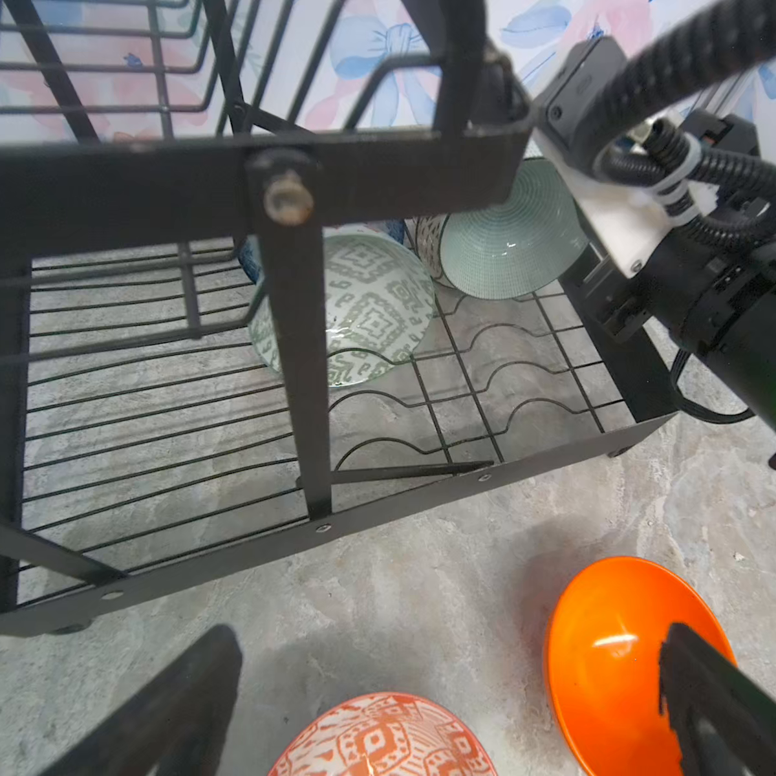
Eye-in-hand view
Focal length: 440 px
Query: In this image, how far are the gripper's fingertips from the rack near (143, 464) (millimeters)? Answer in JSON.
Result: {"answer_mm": 270}
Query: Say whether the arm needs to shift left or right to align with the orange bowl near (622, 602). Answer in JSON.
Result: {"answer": "right"}
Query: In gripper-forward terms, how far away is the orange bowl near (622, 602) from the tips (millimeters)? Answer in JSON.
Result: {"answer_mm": 121}
